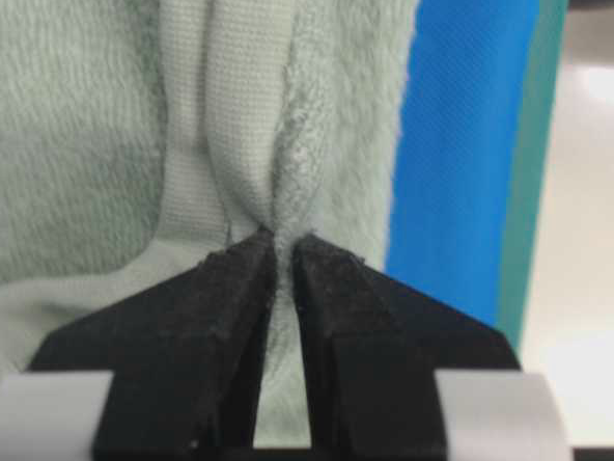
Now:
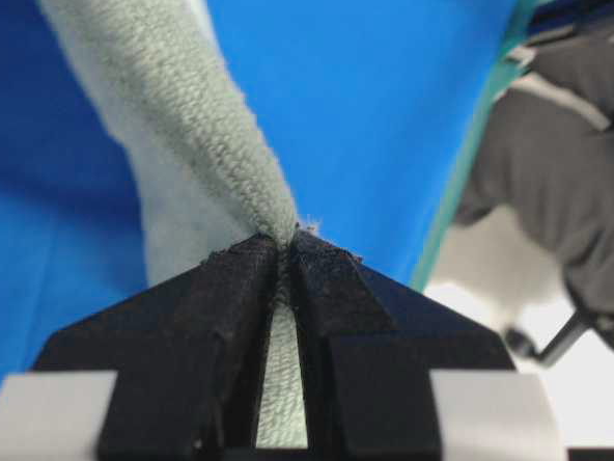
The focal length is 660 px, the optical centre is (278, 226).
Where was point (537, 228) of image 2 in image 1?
out of view
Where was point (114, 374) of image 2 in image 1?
on the gripper
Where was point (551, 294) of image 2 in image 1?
out of view
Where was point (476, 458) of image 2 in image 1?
on the gripper
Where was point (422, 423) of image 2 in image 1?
on the gripper
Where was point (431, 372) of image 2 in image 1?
on the gripper
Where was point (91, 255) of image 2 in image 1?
out of view
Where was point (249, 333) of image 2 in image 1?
on the gripper
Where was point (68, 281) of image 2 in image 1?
out of view
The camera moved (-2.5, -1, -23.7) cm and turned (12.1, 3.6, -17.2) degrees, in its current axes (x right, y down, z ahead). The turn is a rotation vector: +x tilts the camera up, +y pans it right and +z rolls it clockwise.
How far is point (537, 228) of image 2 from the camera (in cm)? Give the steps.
In image 1: out of view, so can't triangulate
Depth ≈ 80.7 cm
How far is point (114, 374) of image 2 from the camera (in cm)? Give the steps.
In image 1: it moves with the camera, so can't triangulate
Depth ≈ 8.3 cm
